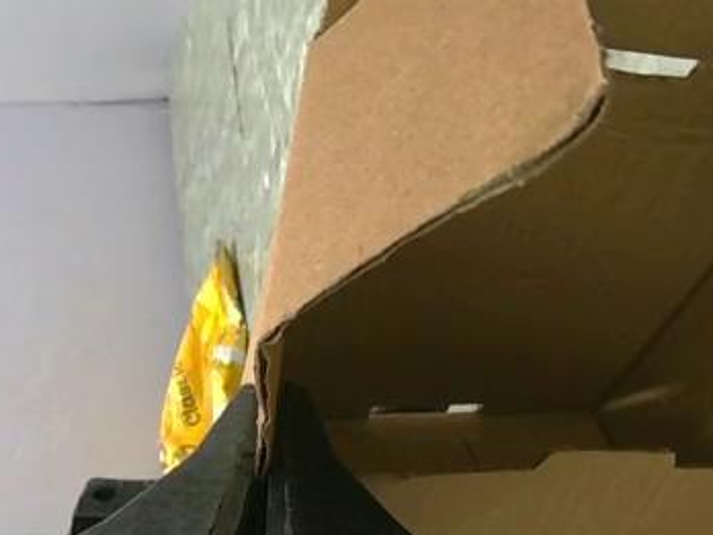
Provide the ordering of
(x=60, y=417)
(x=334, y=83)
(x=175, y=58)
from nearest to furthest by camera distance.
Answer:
(x=334, y=83) → (x=60, y=417) → (x=175, y=58)

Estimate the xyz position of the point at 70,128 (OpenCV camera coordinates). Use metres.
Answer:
(-0.316, -0.154, 0.877)

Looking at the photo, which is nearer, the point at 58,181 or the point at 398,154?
the point at 398,154

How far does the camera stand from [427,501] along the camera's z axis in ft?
0.531

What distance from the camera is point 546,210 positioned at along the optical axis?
0.170 m

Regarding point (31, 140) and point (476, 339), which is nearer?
point (476, 339)

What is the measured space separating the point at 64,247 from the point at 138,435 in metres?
0.213

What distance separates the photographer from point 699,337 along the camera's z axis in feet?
0.646

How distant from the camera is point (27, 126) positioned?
862 mm

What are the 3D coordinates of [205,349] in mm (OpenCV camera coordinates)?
(-116, 63, 612)

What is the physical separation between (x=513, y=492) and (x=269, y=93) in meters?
0.389

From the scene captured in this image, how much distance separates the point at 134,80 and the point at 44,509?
0.462 metres

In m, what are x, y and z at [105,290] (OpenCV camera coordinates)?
(-0.262, 0.024, 0.827)

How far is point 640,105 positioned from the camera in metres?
0.158

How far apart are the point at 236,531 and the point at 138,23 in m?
0.793

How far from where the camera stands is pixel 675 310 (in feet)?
0.659

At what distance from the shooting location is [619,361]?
0.211 metres

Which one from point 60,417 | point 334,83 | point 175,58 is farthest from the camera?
point 175,58

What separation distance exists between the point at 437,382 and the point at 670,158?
0.237 feet

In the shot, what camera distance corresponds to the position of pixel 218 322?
23.64 inches

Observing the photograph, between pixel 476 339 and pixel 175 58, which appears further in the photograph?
pixel 175 58

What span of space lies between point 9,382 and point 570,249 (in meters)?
0.711

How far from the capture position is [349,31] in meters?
0.110
